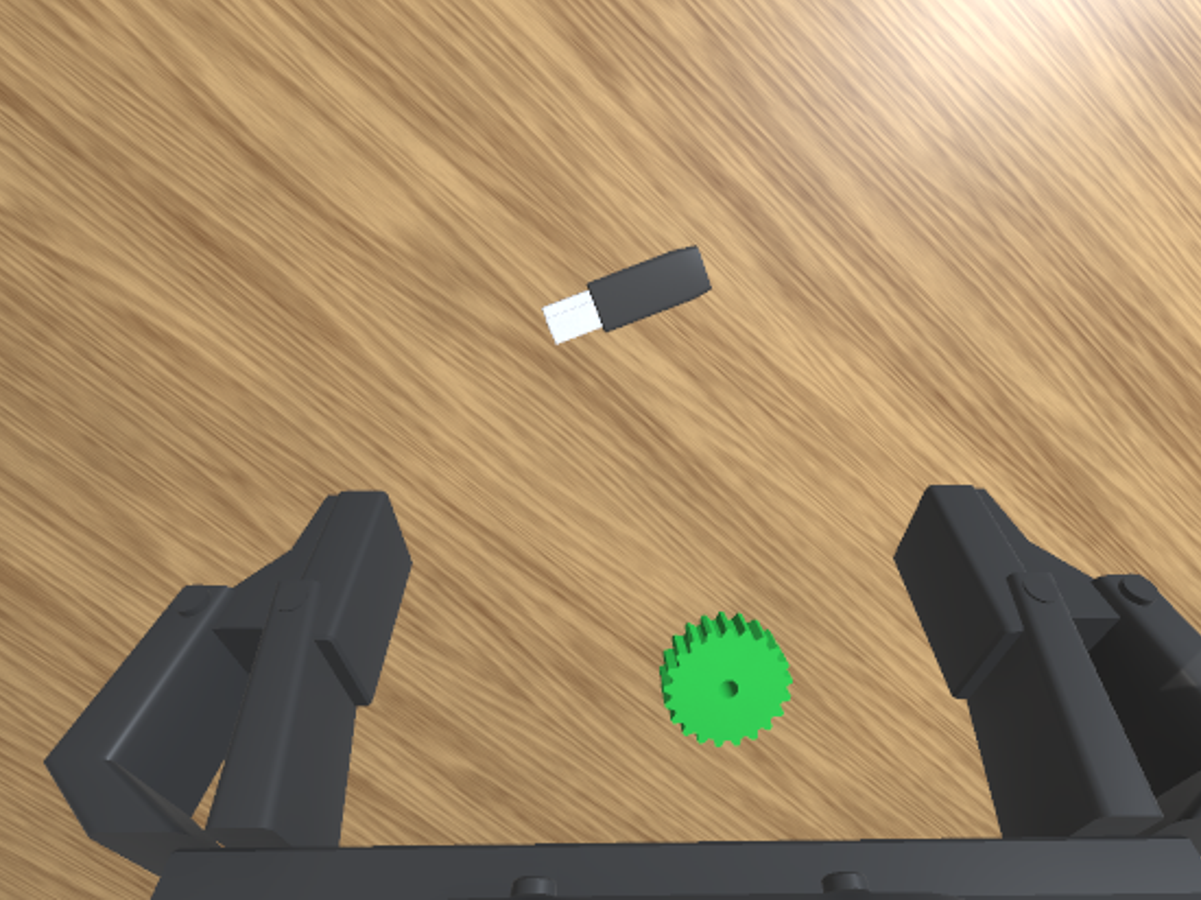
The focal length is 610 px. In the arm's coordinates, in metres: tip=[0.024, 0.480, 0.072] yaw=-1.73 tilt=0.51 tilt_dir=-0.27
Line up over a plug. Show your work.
Plug: at (629, 295)
Spot straight below the gripper: (621, 422)
Offset right in the image ≈ 0.001 m
Offset up in the image ≈ 0.042 m
Image right, in the arm's axes = (cos(yaw), sin(yaw)) = (cos(-1.73), sin(-1.73)) = (-0.159, -0.987)
Image up, in the arm's axes = (-sin(yaw), cos(yaw)) = (0.987, -0.159)
Move = offset right · image right + offset up · image up = 0.001 · (-0.159, -0.987) + 0.042 · (0.987, -0.159) = (0.041, -0.008) m
Target = tip + move = (0.024, 0.480) + (0.041, -0.008) = (0.065, 0.472) m
Length of the move = √(0.041² + (-0.008)²) = 0.042 m
Already lined up (within 0.02 m)? 0.042 ≥ 0.02, so no
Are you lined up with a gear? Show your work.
Gear: at (717, 695)
Spot straight below the gripper: (621, 422)
Offset right in the image ≈ 0.030 m
Offset up in the image ≈ -0.092 m
Image right, in the arm's axes = (cos(yaw), sin(yaw)) = (cos(-1.73), sin(-1.73)) = (-0.159, -0.987)
Image up, in the arm's axes = (-sin(yaw), cos(yaw)) = (0.987, -0.159)
Move = offset right · image right + offset up · image up = 0.030 · (-0.159, -0.987) + (-0.092) · (0.987, -0.159) = (-0.096, -0.015) m
Target = tip + move = (0.024, 0.480) + (-0.096, -0.015) = (-0.072, 0.465) m
Length of the move = √((-0.096)² + (-0.015)²) = 0.097 m
Lined up (within 0.02 m)? 0.097 ≥ 0.02, so no
